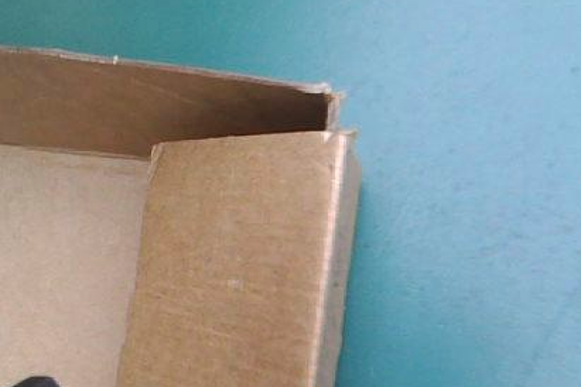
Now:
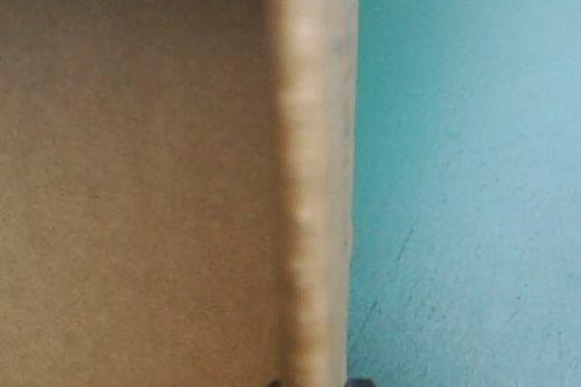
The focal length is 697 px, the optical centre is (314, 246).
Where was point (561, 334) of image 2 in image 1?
[422, 292]
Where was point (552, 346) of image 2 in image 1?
[410, 312]
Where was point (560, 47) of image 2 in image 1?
out of view
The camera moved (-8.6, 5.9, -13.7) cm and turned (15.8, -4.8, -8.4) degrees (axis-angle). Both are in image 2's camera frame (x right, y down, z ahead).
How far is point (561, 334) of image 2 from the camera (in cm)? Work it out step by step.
Same point in image 1: (422, 292)
Lens distortion: small
Corrected for the turn = (422, 292) rotated by (-15.8, 4.8, 8.4) degrees = (468, 517)
Disparity in y = 517 − 334 = 183 px
Pixels from centre = 517 − 246 = 271 px
Depth = (focal length × move down − pixels from centre × move ahead) / disparity = (697 × 5.9 − 271 × (-13.7)) / 183 = (4112.3 − (-3712.7)) / 183 = 7825 / 183 = 42.8 cm
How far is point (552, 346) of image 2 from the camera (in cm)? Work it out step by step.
Same point in image 1: (410, 312)
Lens distortion: small
Corrected for the turn = (410, 312) rotated by (-15.8, 4.8, 8.4) degrees = (453, 538)
Disparity in y = 538 − 346 = 192 px
Pixels from centre = 538 − 246 = 292 px
Depth = (focal length × move down − pixels from centre × move ahead) / disparity = (697 × 5.9 − 292 × (-13.7)) / 192 = (4112.3 − (-4000.4)) / 192 = 8112.7 / 192 = 42.3 cm
